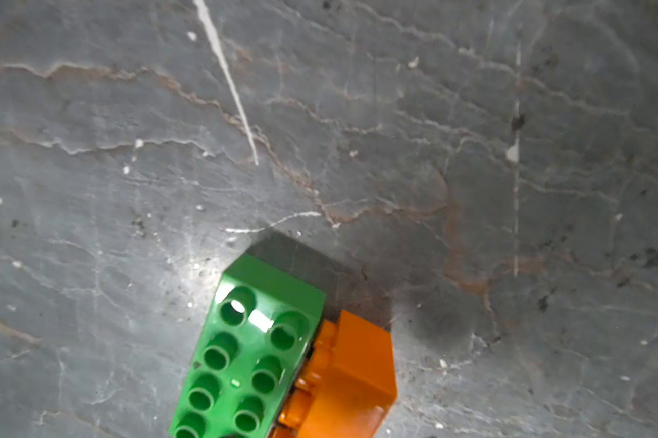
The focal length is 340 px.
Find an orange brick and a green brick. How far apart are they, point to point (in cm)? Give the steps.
Orange brick: pixel (344, 395), depth ≈ 9.2 cm
Green brick: pixel (266, 309), depth ≈ 9.9 cm
Difference across the image ≈ 3.1 cm
Depth difference = 9.9 − 9.2 = 0.7 cm
Total distance = √(difference across the image² + depth difference²) = √(3.1² + 0.7²) = 3.2 cm
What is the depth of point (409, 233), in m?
0.108
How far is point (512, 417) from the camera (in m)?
0.124
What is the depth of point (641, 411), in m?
0.117
